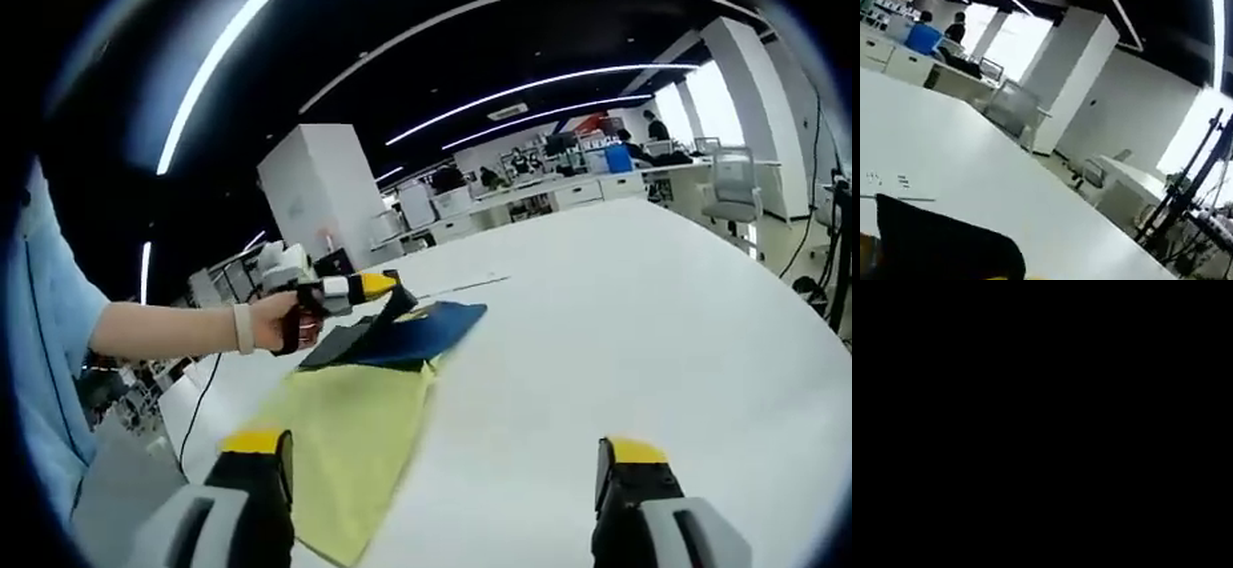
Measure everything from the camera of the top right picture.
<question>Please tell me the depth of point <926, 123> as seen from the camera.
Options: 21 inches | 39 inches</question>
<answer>21 inches</answer>
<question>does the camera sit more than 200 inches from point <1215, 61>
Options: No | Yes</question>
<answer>No</answer>
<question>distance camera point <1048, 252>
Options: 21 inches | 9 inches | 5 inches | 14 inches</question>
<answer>14 inches</answer>
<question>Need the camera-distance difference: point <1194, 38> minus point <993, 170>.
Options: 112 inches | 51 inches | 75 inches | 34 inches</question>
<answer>112 inches</answer>
